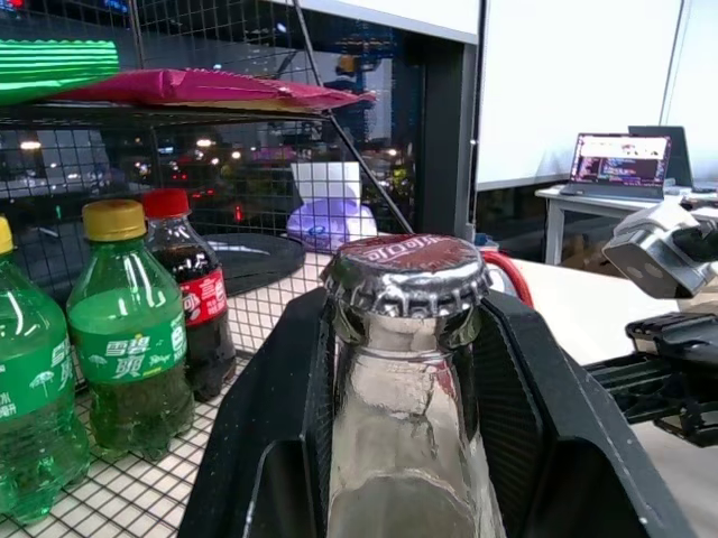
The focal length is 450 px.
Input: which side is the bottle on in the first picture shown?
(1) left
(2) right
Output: 1
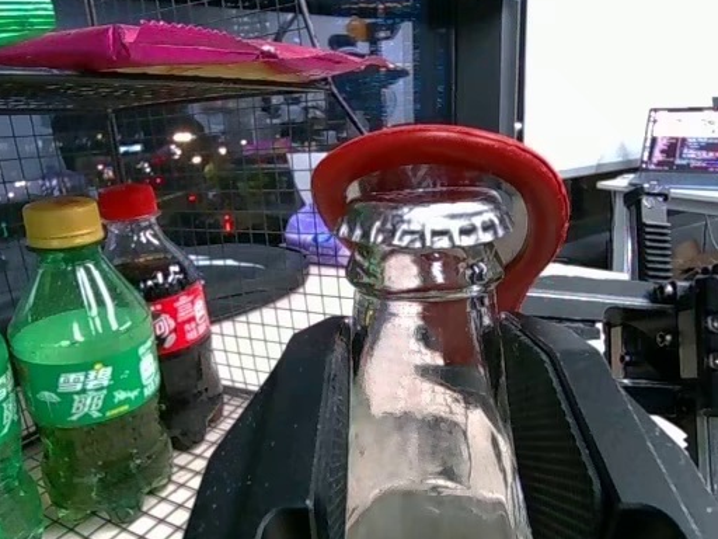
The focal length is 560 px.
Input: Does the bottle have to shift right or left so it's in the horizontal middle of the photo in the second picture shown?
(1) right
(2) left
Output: 1
